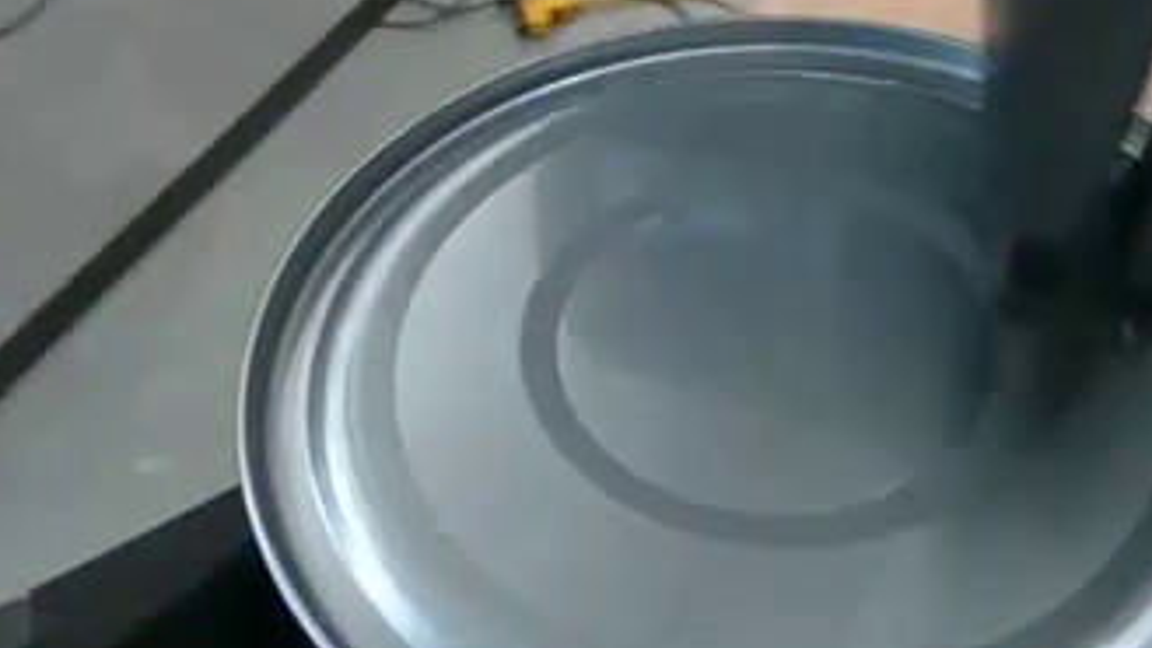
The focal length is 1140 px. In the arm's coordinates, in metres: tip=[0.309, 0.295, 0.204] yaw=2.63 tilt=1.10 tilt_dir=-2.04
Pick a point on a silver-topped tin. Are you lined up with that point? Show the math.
Silver-topped tin: pixel (786, 453)
Going straight down, the gripper lands at: (777, 503)
Error right in the image ≈ 0.000 m
Error up in the image ≈ -0.010 m (measured in the arm's xy plane; from this camera angle, the point appears above the landing spot)
Image right, in the arm's axes = (cos(yaw), sin(yaw)) = (cos(2.63), sin(2.63)) = (-0.872, 0.490)
Image up, in the arm's axes = (-sin(yaw), cos(yaw)) = (-0.490, -0.872)
Move = error right · image right + error up · image up = 0.000 · (-0.872, 0.490) + (-0.010) · (-0.490, -0.872) = (0.005, 0.009) m
Target = tip + move = (0.309, 0.295) + (0.005, 0.009) = (0.314, 0.304) m
Length of the move = √(0.005² + 0.009²) = 0.010 m
Lined up (within 0.02 m)? 0.010 < 0.02, so yes
